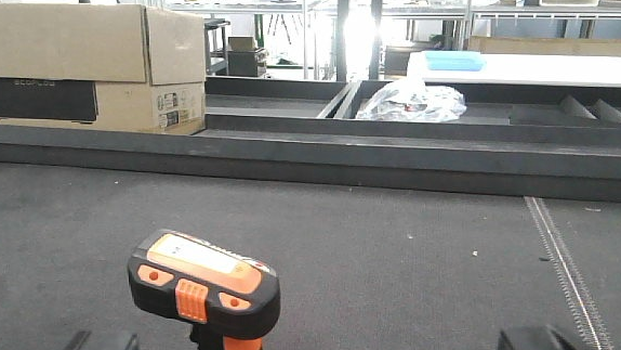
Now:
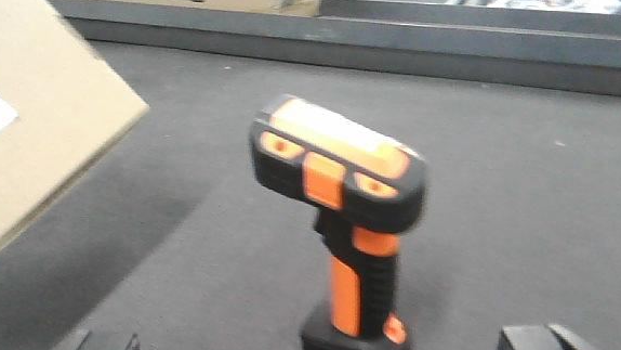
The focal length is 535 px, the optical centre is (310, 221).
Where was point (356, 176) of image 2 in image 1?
[218, 294]
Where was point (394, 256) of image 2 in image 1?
out of view
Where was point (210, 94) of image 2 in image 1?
[100, 210]
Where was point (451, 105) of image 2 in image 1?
[322, 208]
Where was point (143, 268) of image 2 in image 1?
out of view
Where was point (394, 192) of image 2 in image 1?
[249, 305]
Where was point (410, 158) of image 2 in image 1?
[263, 275]
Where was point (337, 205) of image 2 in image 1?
[204, 320]
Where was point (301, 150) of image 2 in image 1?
[171, 277]
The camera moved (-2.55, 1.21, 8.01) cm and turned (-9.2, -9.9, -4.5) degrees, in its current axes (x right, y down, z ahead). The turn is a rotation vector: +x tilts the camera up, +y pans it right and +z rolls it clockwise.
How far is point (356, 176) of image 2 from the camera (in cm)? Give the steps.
Same point in image 1: (218, 294)
Lens distortion: small
With the camera's turn undone = (218, 294) rotated by (9.2, 9.9, 4.5) degrees = (310, 203)
Disparity in x = 310 - 356 = -46 px
Pixels from centre = 310 - 310 = 0 px
Depth = (focal length * move right - pixels from centre * move ahead) / disparity = (535 * (-2.55) - 0 * 8.01) / (-46) = (-1364.25 - 0) / (-46) = -1364.25 / (-46) = 29.7 cm
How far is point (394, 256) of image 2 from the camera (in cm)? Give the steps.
Same point in image 1: out of view, so can't triangulate
Depth by eye ~ 33.9 cm
